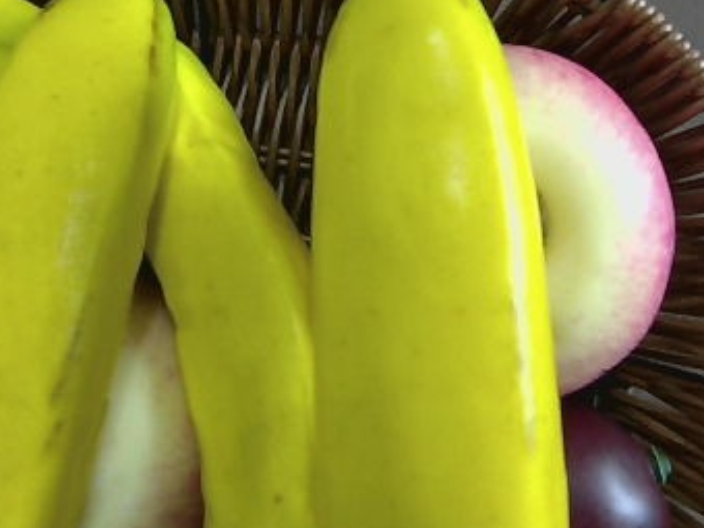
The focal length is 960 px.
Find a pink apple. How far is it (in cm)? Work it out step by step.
Location: (603, 185)
Endpoints: (579, 64), (625, 354)
Apparent span = sqrt((625 - 579)^2 + (354 - 64)^2) = 294 px
True span: about 6.3 cm
Distance = focal length * true span / apparent span = 960 * 6.3 / 294 = 20.6 cm
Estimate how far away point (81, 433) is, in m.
0.18
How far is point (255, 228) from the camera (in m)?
0.21
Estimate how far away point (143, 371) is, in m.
0.20
